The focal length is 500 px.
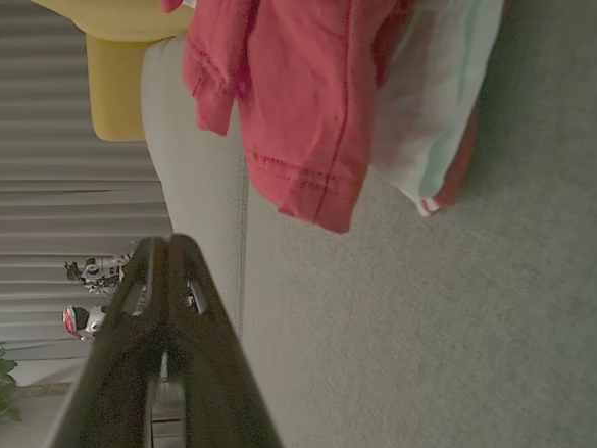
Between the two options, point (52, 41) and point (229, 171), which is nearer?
point (229, 171)

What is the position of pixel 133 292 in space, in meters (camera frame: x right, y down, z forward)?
(-0.029, 0.012, 0.085)

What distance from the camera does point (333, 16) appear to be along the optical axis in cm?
14.2

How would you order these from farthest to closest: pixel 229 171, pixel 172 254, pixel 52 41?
1. pixel 52 41
2. pixel 229 171
3. pixel 172 254

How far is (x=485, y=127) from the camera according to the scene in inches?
6.87

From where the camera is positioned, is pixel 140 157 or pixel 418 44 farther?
pixel 140 157

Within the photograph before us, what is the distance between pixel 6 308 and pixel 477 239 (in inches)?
177.35

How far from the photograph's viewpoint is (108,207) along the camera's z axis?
386.0cm

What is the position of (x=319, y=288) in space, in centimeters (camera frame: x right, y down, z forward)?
(1.1, 3.5, 29.1)

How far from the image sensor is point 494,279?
0.179 meters

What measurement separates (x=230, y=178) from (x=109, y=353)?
641 mm

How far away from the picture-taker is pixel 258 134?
0.190 meters

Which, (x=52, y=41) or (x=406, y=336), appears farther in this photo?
(x=52, y=41)

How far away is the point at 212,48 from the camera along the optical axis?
183mm

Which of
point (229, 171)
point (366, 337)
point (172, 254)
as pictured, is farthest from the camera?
point (229, 171)

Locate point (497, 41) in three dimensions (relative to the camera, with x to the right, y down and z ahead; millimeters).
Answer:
(57, -54, 167)

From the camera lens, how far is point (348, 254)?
25.7cm

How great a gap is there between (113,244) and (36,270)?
0.699 m

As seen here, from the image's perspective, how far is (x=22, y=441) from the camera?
315.7cm

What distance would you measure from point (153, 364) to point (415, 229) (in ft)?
0.496

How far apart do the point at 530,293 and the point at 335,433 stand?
0.155m

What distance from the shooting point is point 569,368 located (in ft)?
0.520

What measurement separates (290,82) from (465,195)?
69 mm
